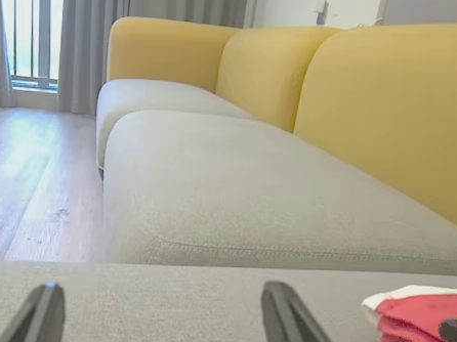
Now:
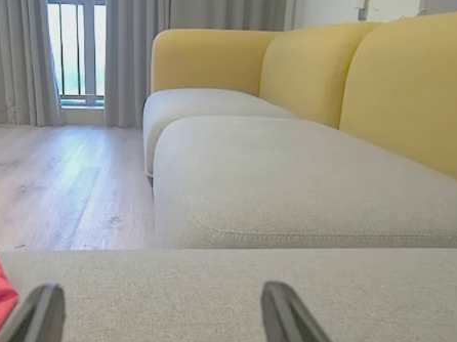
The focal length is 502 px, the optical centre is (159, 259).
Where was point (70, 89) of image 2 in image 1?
[22, 70]
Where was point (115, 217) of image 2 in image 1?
[62, 210]
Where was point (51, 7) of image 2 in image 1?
out of view
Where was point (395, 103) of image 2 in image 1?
[349, 112]
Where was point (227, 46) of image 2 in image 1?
[186, 39]
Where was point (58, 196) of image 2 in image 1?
[3, 183]
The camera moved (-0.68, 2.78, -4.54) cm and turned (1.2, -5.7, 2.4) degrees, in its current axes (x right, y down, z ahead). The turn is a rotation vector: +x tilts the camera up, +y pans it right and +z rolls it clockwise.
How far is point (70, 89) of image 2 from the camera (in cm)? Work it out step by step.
Same point in image 1: (22, 70)
Lens distortion: small
With the camera's turn undone = (22, 70) rotated by (-1.2, 5.7, -2.4) degrees = (68, 91)
Parallax in x = 68 − 70 = -2 px, too small to triangulate
Depth by eye ≈ 385.5 cm
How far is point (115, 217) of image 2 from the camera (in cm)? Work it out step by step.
Same point in image 1: (62, 210)
Lens distortion: small
With the camera's turn undone = (62, 210) rotated by (-1.2, 5.7, -2.4) degrees = (111, 224)
Parallax in y = 224 − 217 = 7 px, too small to triangulate
Depth by eye ≈ 179.9 cm
